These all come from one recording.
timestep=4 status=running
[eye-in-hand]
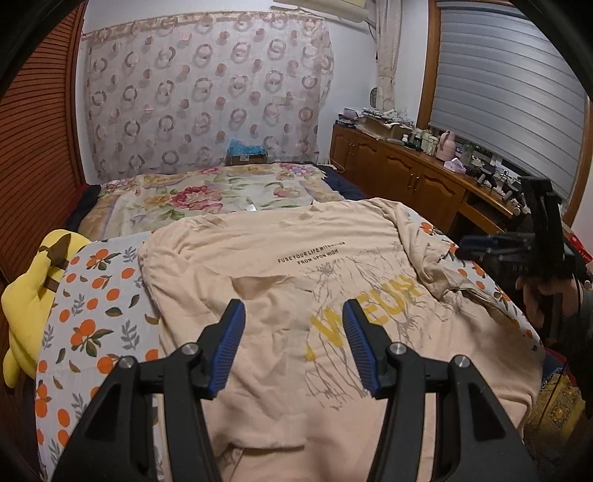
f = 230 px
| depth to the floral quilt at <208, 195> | 40.9 inches |
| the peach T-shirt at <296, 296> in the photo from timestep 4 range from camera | 9.6 inches |
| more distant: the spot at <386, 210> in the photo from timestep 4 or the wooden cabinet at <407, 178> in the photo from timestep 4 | The wooden cabinet at <407, 178> in the photo from timestep 4 |
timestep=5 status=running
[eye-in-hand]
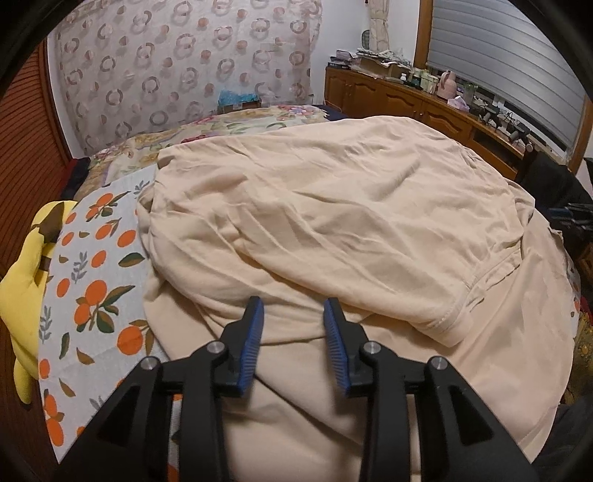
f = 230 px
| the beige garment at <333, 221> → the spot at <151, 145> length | 46.7 inches |
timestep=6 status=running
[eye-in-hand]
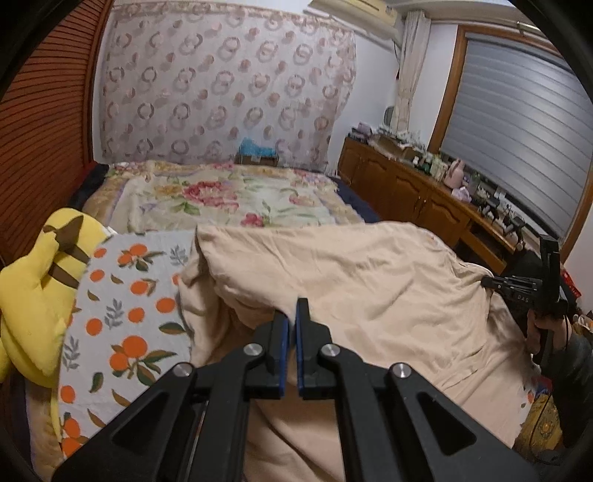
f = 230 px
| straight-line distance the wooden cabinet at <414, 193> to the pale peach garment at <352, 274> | 58.1 inches |
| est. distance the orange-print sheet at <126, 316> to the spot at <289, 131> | 82.1 inches |
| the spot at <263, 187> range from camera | 45.7 inches |
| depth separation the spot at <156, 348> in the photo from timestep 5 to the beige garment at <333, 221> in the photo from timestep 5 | 1.8 inches |
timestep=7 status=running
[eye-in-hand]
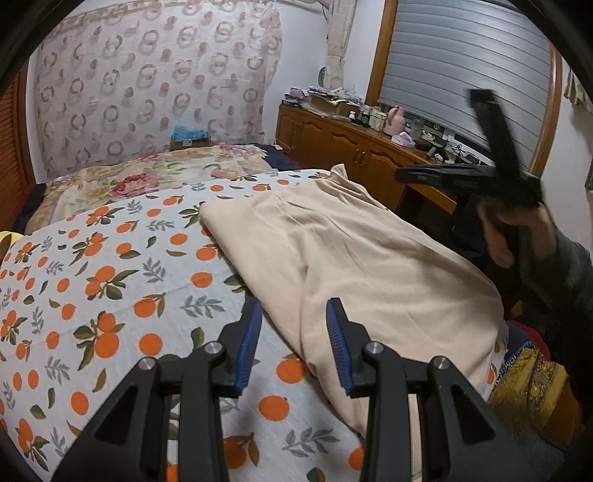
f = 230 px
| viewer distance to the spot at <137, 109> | 50.5 inches |
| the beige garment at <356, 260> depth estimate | 9.0 inches |
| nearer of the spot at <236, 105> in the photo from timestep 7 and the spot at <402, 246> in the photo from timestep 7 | The spot at <402, 246> in the photo from timestep 7 |
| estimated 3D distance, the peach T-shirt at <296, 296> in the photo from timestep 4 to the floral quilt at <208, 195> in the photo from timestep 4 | 37.4 inches |
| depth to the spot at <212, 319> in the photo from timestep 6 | 7.1 inches |
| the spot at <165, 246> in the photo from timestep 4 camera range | 10.8 inches |
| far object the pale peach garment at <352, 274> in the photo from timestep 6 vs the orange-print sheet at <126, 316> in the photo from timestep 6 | The pale peach garment |
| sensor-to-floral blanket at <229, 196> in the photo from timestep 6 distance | 39.8 inches |
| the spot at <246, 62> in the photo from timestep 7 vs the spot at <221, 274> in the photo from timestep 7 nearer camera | The spot at <221, 274> in the photo from timestep 7 |
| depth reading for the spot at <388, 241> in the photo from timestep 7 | 9.5 inches |
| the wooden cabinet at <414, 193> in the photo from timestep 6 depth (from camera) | 57.3 inches |
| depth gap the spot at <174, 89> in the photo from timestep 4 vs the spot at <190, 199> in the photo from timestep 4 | 13.7 inches |
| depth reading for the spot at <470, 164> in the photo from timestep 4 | 46.8 inches |
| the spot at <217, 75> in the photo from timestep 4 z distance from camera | 56.7 inches |
